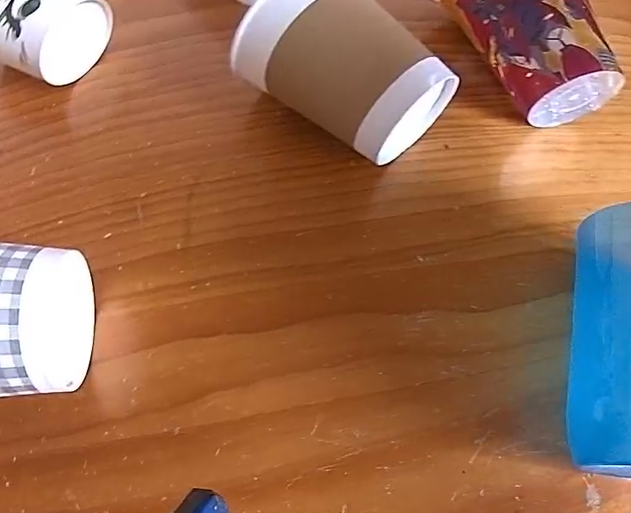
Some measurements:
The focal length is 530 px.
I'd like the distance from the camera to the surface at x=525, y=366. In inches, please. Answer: About 8 inches
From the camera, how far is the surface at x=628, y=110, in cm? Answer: About 26 centimeters
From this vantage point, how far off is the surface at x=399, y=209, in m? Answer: About 0.22 meters
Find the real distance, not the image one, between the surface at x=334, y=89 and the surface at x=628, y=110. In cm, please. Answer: About 18 centimeters
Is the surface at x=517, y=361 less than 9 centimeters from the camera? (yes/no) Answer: No
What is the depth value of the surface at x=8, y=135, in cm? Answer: About 25 centimeters
